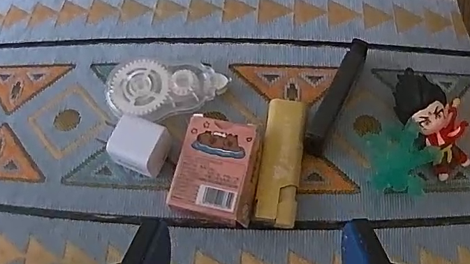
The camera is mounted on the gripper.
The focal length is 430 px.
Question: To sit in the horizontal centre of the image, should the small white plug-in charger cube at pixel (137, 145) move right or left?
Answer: Right

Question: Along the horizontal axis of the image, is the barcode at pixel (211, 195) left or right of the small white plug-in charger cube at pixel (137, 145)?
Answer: Right

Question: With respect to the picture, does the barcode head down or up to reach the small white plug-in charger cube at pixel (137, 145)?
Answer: Up

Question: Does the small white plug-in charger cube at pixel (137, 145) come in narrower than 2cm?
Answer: No

